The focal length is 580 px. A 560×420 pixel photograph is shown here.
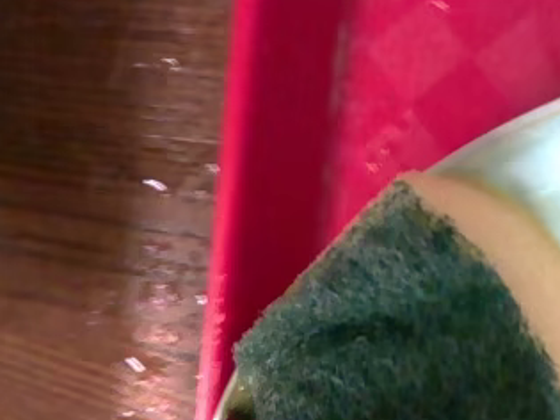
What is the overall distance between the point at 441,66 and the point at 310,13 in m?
0.024

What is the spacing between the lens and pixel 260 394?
2.97 inches

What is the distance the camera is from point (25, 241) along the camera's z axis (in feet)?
0.421

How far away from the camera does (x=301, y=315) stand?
0.249 feet

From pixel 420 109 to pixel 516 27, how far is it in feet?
0.064

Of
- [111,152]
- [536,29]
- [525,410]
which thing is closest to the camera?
[525,410]

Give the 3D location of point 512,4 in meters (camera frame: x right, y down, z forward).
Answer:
(0.037, -0.033, 0.093)

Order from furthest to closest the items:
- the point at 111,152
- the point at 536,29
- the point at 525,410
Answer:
the point at 111,152
the point at 536,29
the point at 525,410

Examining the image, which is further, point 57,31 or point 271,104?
point 57,31

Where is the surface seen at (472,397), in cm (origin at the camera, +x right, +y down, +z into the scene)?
(2.4, 2.4, 7.2)

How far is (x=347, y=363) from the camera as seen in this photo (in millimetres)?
74

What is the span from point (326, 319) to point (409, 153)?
3.9 centimetres

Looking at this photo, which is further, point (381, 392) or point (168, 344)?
point (168, 344)

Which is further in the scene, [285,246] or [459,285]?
[285,246]

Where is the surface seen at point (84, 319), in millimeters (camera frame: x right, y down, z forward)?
(-43, 24, 127)

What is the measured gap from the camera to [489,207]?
0.088 m

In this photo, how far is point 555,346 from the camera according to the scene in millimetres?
78

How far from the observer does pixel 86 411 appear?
13.0 cm

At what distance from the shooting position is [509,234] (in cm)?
8.6

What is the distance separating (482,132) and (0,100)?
99mm

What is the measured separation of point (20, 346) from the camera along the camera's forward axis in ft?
0.436

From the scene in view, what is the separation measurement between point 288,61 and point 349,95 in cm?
1.3

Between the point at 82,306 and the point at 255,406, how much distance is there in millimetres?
65
